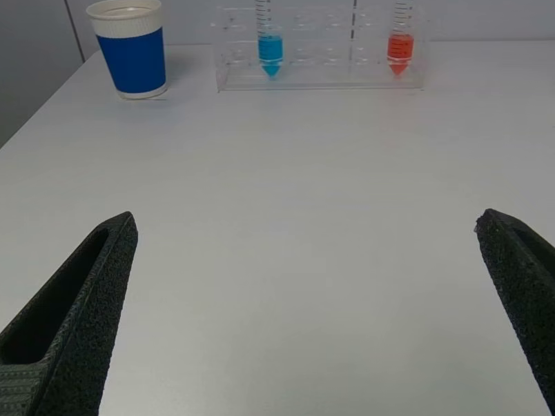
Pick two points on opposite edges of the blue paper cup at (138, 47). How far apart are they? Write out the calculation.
True size ≈ 6.5 cm
Endpoints: (102, 50), (162, 46)
Size in the image = sqrt((162 - 102)^2 + (50 - 46)^2) = 60 px
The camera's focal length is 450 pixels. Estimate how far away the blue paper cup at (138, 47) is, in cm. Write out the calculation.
Distance from the camera = focal length * true size / size in the image = 450 * 6.5 / 60 = 48.8 cm
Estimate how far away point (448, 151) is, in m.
0.409
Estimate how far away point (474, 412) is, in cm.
22.2
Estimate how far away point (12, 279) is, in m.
0.302
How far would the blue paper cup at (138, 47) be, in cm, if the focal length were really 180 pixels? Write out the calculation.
Distance from the camera = focal length * true size / size in the image = 180 * 6.5 / 60 = 19.5 cm
